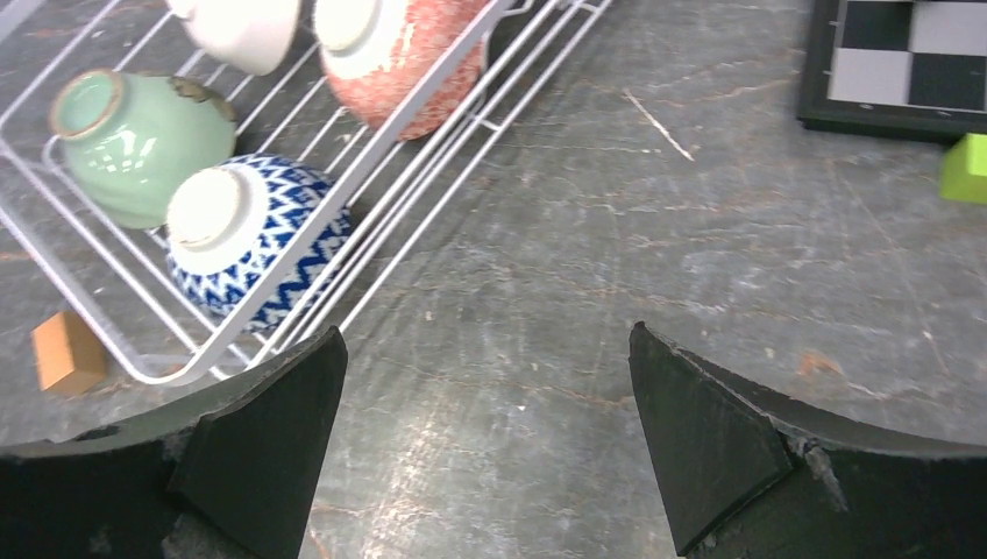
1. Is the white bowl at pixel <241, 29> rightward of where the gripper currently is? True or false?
false
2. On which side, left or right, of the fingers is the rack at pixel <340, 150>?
left
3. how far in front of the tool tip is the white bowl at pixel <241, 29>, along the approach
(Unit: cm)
24.7 centimeters
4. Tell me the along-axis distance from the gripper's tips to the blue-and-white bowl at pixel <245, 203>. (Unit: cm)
12.4 centimeters
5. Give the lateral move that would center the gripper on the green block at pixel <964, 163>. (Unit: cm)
23.9 centimeters right
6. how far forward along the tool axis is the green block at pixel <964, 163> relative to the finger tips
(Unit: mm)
123 millimeters
